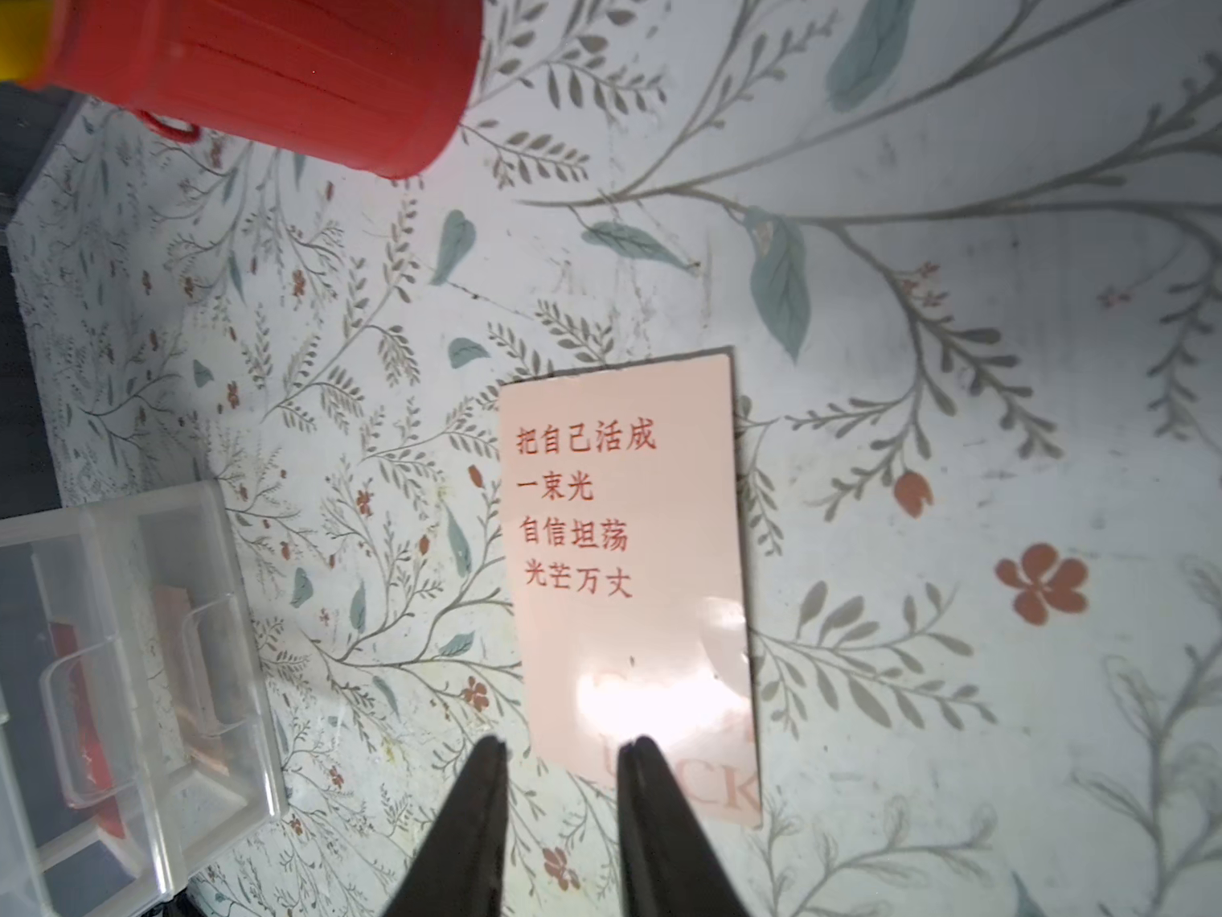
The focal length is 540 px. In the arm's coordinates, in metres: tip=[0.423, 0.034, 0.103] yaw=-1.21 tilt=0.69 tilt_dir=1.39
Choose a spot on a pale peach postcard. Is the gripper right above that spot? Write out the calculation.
Pale peach postcard: pixel (632, 571)
Spot straight below the gripper: (734, 609)
Gap right in the picture ≈ -0.034 m
Gap up in the picture ≈ 0.005 m
Picture right, in the arm's axes = (cos(yaw), sin(yaw)) = (cos(-1.21), sin(-1.21)) = (0.353, -0.936)
Picture up, in the arm's axes = (-sin(yaw), cos(yaw)) = (0.936, 0.353)
Move = gap right · picture right + gap up · picture up = -0.034 · (0.353, -0.936) + 0.005 · (0.936, 0.353) = (-0.007, 0.034) m
New position = tip + move = (0.423, 0.034) + (-0.007, 0.034) = (0.416, 0.068) m
Length of the move = √((-0.007)² + 0.034²) = 0.035 m
Lined up (within 0.02 m)? 0.035 ≥ 0.02, so no
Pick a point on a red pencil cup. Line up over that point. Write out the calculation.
Red pencil cup: pixel (289, 70)
Spot straight below the gripper: (734, 609)
Gap right in the picture ≈ -0.116 m
Gap up in the picture ≈ 0.148 m
Picture right, in the arm's axes = (cos(yaw), sin(yaw)) = (cos(-1.21), sin(-1.21)) = (0.353, -0.936)
Picture up, in the arm's axes = (-sin(yaw), cos(yaw)) = (0.936, 0.353)
Move = gap right · picture right + gap up · picture up = -0.116 · (0.353, -0.936) + 0.148 · (0.936, 0.353) = (0.098, 0.161) m
New position = tip + move = (0.423, 0.034) + (0.098, 0.161) = (0.521, 0.195) m
Length of the move = √(0.098² + 0.161²) = 0.188 m
Already lined up (within 0.02 m)? 0.188 ≥ 0.02, so no
